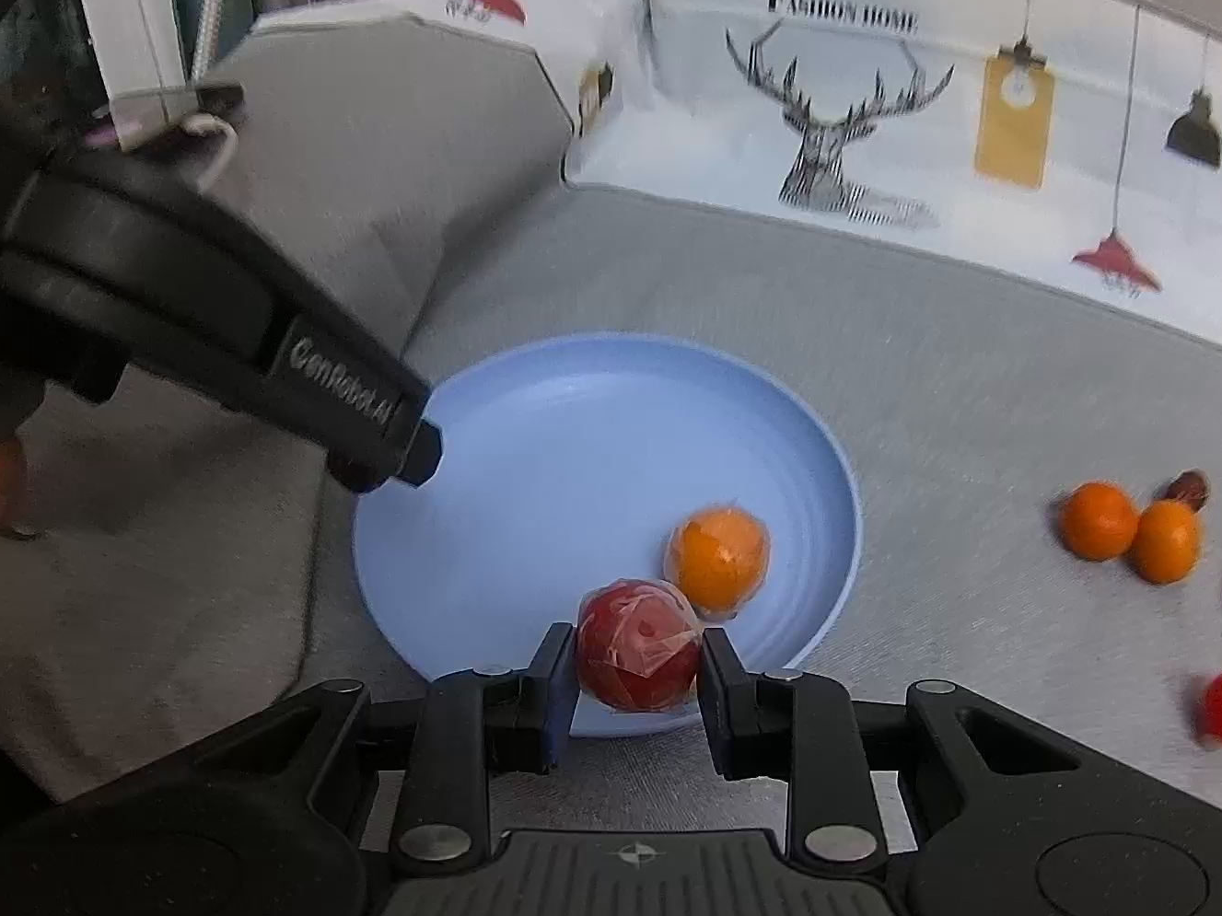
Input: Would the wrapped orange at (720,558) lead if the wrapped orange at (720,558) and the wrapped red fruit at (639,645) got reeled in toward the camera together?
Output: No
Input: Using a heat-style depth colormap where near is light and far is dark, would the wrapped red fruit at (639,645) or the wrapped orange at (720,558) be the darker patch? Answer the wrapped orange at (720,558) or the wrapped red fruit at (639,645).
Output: The wrapped orange
